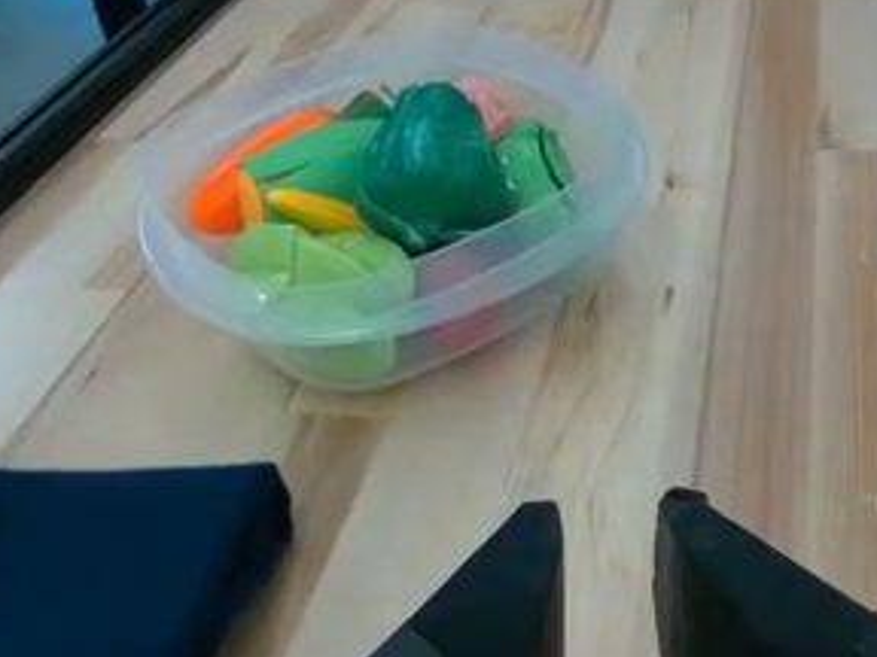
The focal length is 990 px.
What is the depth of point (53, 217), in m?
0.445
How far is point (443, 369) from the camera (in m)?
0.338
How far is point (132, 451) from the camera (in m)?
0.324
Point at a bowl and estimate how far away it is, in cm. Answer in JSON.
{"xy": [354, 333], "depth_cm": 29.8}
